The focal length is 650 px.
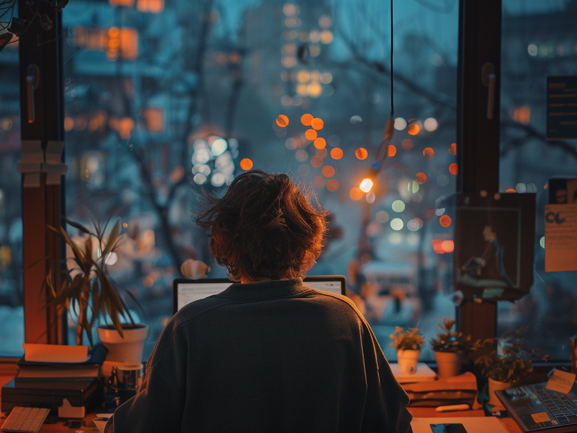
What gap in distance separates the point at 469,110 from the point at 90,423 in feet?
6.13

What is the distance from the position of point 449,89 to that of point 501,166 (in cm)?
38

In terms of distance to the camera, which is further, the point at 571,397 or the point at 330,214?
the point at 330,214

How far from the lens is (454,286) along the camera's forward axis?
2.68m

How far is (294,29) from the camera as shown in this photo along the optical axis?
2630 millimetres

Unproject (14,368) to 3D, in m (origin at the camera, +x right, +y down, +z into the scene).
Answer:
(-1.10, 0.61, 2.54)

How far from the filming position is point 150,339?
8.74 feet

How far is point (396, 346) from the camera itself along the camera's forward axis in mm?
2515

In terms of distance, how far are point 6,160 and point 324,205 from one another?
130cm

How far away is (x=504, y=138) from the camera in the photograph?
2.69 metres

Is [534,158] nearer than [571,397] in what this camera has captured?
No

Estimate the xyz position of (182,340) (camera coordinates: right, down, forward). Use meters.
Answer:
(-0.22, 0.26, 1.36)

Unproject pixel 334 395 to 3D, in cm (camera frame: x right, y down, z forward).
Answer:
(10, 39, 140)

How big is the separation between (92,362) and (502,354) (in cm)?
157

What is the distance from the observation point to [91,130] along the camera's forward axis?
2588 millimetres

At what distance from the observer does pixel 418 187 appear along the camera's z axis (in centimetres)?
269

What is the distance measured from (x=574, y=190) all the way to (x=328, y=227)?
101 centimetres

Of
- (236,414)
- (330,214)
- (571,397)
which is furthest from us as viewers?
(330,214)

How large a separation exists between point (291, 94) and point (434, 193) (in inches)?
28.2

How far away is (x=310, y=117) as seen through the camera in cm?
266

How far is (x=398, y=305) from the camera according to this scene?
8.87 ft

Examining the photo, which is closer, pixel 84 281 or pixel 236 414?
pixel 236 414

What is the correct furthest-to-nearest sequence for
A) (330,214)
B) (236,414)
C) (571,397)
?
(330,214), (571,397), (236,414)
